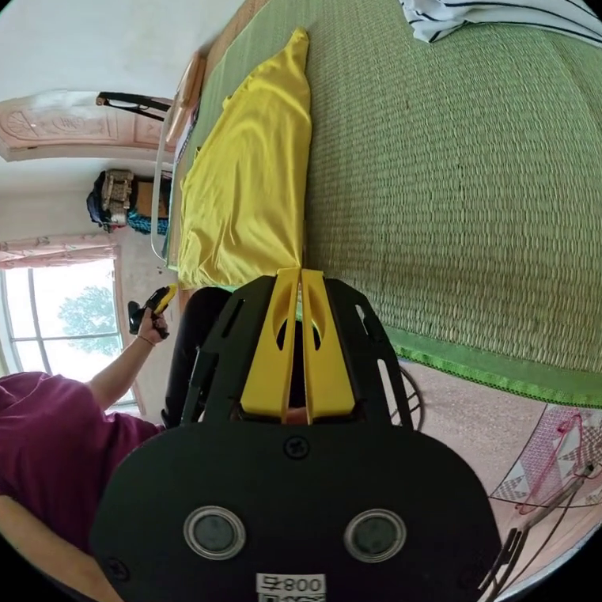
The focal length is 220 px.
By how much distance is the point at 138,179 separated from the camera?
1.834 meters

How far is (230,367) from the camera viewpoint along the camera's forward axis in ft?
0.232

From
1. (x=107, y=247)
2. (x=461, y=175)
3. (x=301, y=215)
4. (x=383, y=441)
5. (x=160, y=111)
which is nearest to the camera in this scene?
(x=383, y=441)

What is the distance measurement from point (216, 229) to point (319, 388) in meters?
0.427

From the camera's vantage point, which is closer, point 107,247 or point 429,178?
point 429,178

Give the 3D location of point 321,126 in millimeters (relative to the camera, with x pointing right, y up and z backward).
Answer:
(23, 187, -192)

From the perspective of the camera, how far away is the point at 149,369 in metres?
2.788

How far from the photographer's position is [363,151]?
161 millimetres

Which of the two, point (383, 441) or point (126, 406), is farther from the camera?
point (126, 406)

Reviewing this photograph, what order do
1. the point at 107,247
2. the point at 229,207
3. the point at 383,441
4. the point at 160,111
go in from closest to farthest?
the point at 383,441 → the point at 229,207 → the point at 160,111 → the point at 107,247

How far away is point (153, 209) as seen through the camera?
3.102ft

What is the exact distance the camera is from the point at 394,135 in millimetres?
137

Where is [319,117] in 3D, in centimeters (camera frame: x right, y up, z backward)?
(2.1, 20.2, -19.3)

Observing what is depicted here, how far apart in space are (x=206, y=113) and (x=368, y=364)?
32.58 inches

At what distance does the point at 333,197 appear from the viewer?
0.632ft

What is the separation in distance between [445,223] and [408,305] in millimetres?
63

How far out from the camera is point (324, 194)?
0.655ft

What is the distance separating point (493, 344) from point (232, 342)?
14.6cm

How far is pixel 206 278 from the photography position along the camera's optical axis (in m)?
0.444

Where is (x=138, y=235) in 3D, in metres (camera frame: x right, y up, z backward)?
(-2.152, 0.808, -2.367)

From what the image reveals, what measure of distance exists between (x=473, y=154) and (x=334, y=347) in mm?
150

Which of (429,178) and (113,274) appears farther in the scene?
(113,274)

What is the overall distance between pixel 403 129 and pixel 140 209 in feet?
8.515
